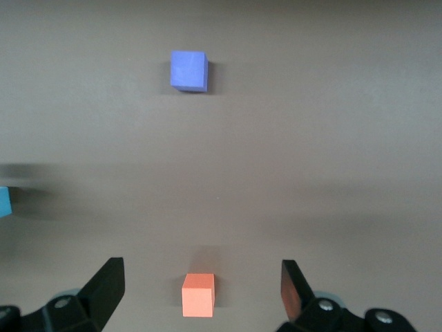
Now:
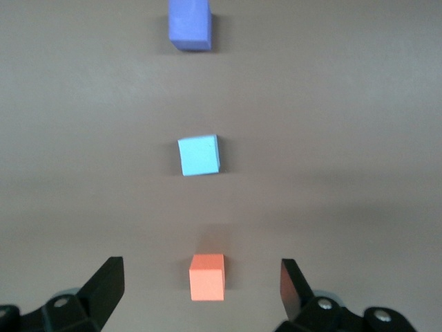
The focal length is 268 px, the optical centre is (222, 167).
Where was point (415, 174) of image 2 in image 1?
[387, 205]
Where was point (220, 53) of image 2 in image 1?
[215, 94]
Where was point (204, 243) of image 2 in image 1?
[196, 263]
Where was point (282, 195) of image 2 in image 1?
[268, 221]
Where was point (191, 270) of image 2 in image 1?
[183, 288]
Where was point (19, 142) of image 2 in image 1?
[32, 166]
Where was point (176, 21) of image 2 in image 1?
[177, 69]
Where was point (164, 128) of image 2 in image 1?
[163, 158]
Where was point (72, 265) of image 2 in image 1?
[73, 281]
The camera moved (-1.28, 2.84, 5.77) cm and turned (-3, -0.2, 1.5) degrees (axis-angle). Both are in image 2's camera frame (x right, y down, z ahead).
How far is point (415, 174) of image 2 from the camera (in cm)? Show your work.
In image 1: (387, 205)
Lens distortion: small
Corrected for the turn = (387, 205) rotated by (3, 0.2, -1.5) degrees = (388, 187)
Disparity in x = 388 - 415 = -27 px
Pixels from centre = 388 - 222 = 166 px
Depth = (focal length * move right - pixels from centre * move ahead) / disparity = (268 * (-1.28) - 166 * 5.77) / (-27) = (-343.04 - 957.82) / (-27) = -1300.86 / (-27) = 48.2 cm
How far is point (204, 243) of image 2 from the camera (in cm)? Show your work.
In image 1: (196, 263)
Lens distortion: small
Corrected for the turn = (196, 263) rotated by (3, 0.2, -1.5) degrees = (200, 248)
Disparity in y = 248 - 243 = 5 px, too small to triangulate
Estimated depth ~ 53.7 cm
